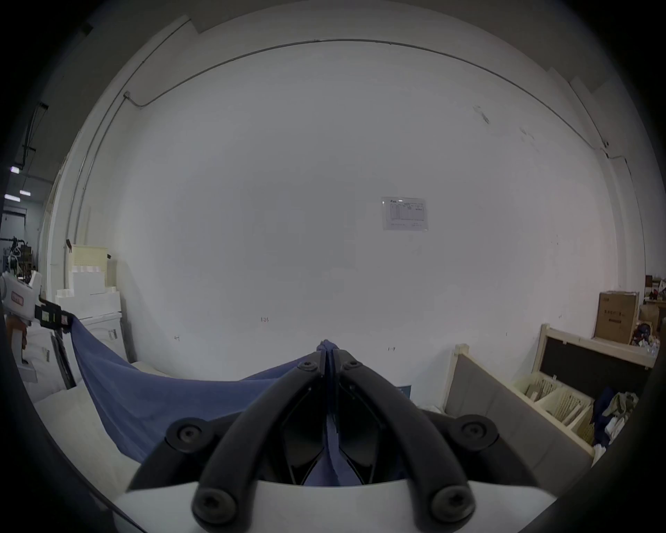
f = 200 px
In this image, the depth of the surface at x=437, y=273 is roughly 33.4 in.
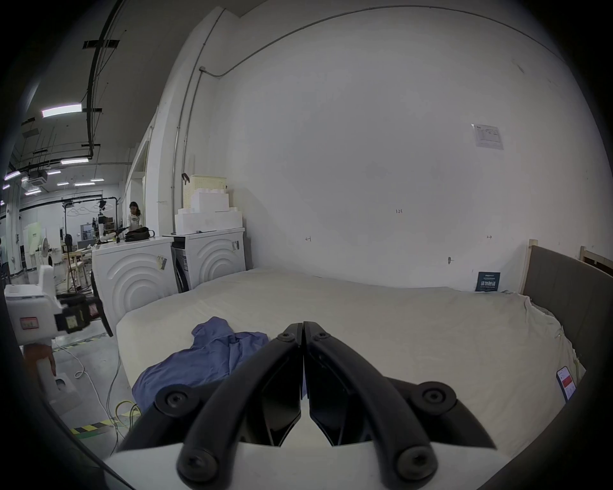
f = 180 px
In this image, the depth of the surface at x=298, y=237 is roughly 54.9 in.
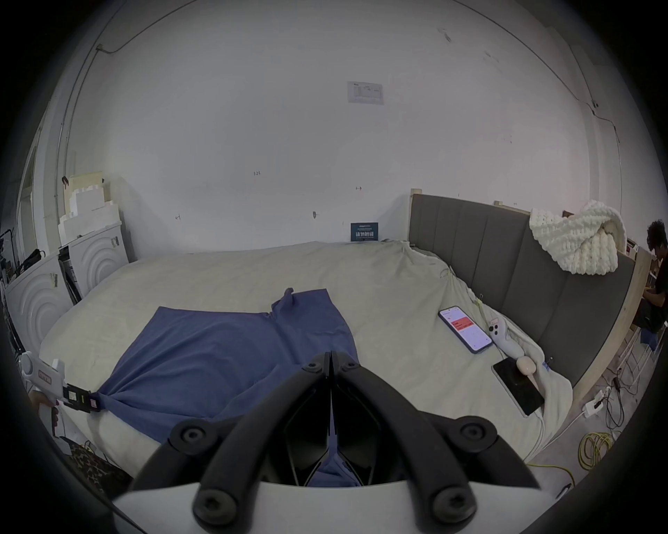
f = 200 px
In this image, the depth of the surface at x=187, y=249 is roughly 45.8 in.
